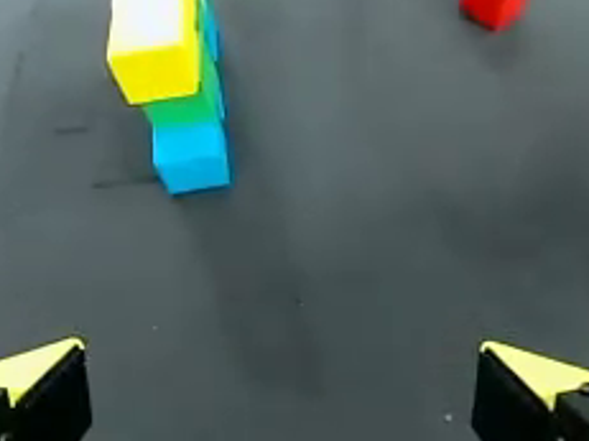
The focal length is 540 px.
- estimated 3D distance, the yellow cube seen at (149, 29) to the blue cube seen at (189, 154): 6.4cm
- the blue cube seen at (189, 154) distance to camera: 24.0cm
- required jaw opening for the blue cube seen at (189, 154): 3.4cm
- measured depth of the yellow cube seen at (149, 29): 19.8cm
